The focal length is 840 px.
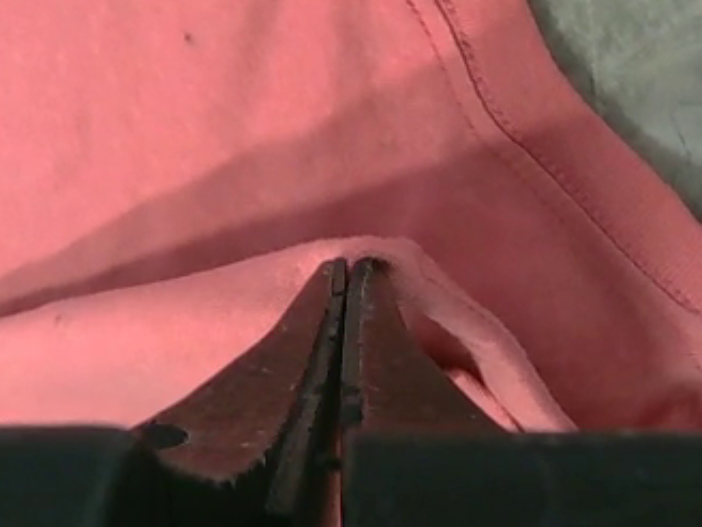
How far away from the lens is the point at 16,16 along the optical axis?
9.59 inches

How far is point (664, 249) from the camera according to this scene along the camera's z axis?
7.14 inches

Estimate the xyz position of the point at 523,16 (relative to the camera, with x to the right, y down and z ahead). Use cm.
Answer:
(3.7, -5.3, 17.4)

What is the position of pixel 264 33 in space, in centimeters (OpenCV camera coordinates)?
(-2.2, -5.8, 20.8)

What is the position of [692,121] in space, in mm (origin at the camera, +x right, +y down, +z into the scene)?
(71, -30, 171)

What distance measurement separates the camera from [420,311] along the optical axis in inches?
7.47

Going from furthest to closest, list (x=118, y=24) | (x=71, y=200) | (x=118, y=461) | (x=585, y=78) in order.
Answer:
(x=71, y=200)
(x=118, y=24)
(x=585, y=78)
(x=118, y=461)

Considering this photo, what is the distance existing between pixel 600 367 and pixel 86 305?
0.534 feet

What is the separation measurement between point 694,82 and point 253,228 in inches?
4.85

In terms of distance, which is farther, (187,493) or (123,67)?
(123,67)

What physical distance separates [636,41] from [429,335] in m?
0.080

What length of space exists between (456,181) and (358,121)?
29 mm

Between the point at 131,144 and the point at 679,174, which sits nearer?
the point at 679,174

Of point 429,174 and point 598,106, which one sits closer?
point 598,106

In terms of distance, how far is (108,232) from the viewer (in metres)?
0.265

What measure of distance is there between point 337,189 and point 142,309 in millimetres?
81

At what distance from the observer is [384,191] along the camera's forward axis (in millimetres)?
212

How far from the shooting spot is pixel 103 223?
26.4cm

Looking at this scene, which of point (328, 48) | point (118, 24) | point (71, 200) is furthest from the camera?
point (71, 200)

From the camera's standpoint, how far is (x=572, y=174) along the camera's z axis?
7.29 inches

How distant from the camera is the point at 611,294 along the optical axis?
19.4 cm

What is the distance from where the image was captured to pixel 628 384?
202mm
